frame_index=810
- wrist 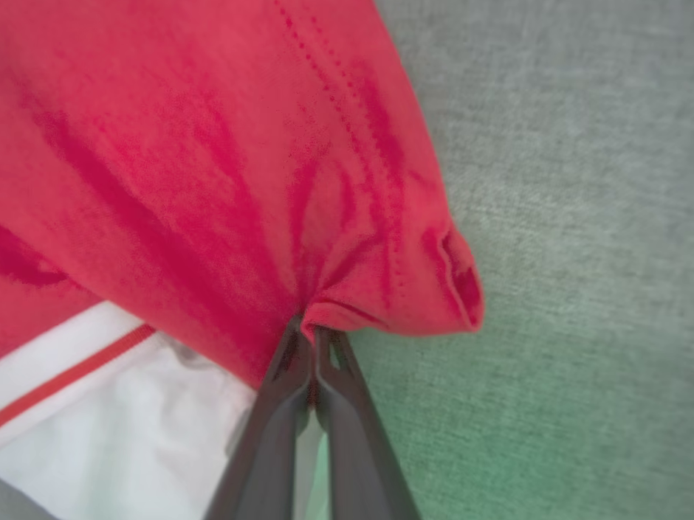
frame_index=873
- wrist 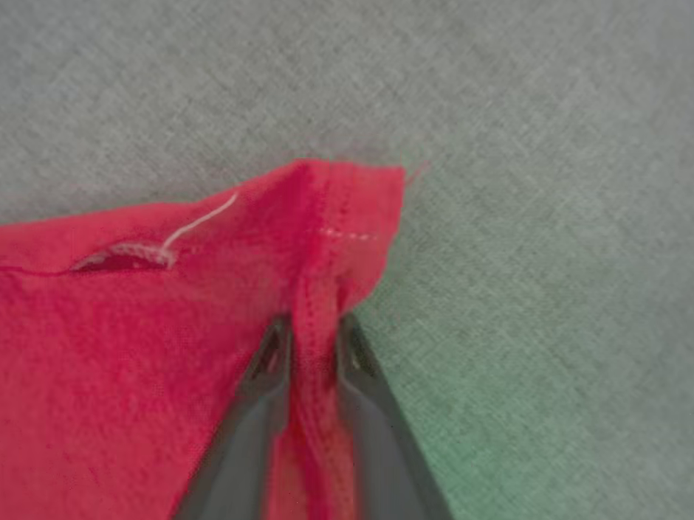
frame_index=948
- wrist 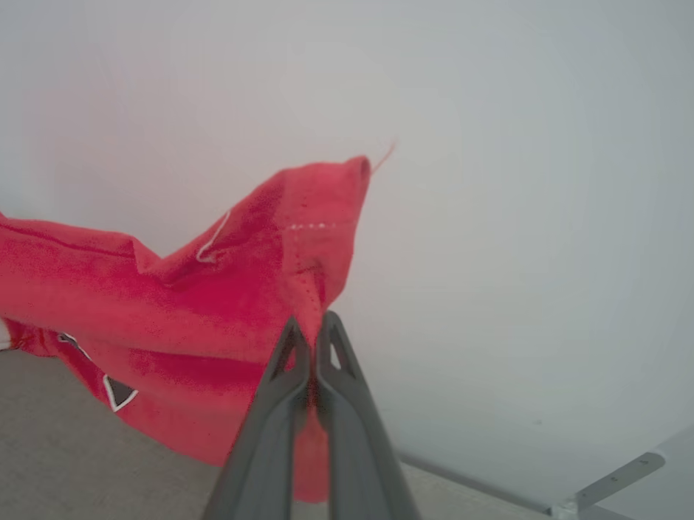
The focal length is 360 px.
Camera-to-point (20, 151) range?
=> Roughly 10.8in from the viewpoint.
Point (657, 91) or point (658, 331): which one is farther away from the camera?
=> Point (658, 331) lies farther out.
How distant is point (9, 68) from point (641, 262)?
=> approx 18.8in
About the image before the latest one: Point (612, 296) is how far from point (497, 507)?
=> They're about 2.8in apart.
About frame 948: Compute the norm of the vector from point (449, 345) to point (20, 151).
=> It comes to 16.2in.
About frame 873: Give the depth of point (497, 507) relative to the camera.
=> It's 4.4in away.
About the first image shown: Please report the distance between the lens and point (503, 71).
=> Roughly 3.1in from the viewpoint.
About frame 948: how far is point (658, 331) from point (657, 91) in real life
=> Just about 7.4in.
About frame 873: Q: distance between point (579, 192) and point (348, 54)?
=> That's roughly 2.9in.
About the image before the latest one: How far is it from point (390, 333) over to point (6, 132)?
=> About 4.7in, straight-line.
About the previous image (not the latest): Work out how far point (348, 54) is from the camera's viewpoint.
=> About 3.8in.
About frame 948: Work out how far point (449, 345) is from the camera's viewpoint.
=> It's 13.3in away.
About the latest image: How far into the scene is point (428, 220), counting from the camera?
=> Looks like 10.5in.
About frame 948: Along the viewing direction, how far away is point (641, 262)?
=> That's 10.5in.
